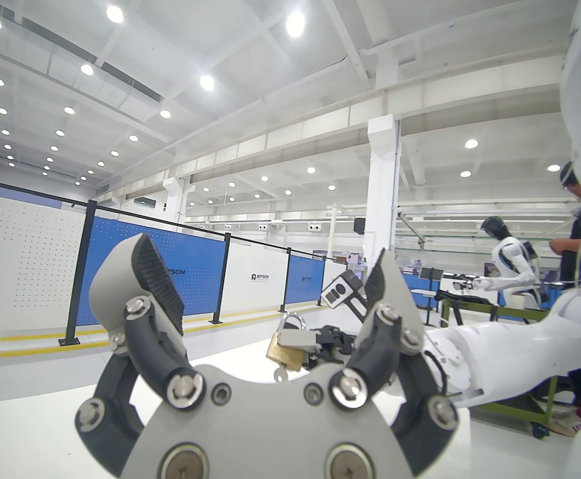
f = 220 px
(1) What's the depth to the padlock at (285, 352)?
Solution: 0.9 feet
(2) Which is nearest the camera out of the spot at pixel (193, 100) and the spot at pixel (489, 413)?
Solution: the spot at pixel (489, 413)
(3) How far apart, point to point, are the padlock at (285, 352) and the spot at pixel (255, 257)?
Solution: 10.0 feet
